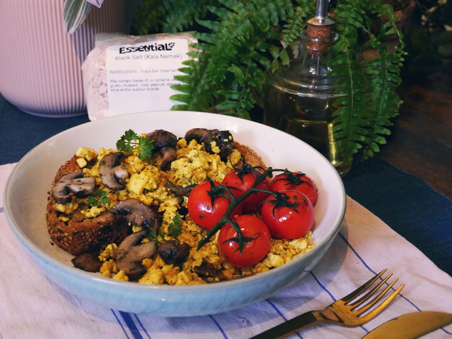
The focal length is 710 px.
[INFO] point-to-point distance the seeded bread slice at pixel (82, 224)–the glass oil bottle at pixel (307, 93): 232 mm
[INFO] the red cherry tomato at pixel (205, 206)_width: 32 mm
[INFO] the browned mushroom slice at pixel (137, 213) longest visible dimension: 31 mm
